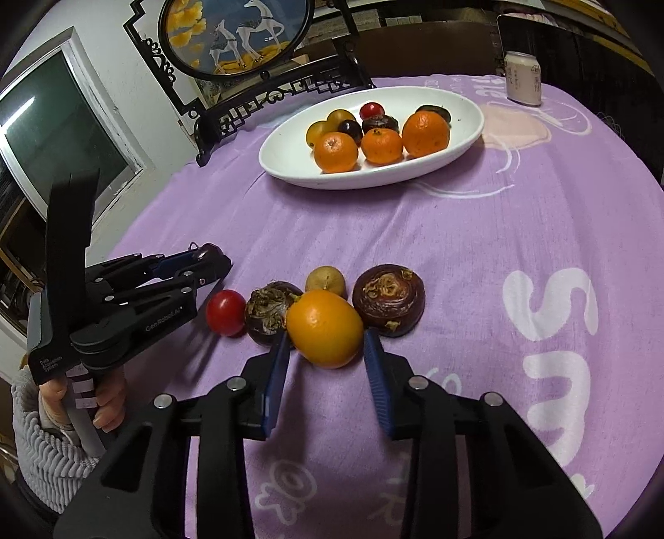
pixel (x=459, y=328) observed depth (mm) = 120
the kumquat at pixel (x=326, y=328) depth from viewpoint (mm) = 111
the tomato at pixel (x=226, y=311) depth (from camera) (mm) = 147
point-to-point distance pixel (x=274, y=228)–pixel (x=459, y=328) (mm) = 169
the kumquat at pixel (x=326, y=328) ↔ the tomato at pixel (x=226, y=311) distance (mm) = 71
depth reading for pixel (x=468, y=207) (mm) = 165
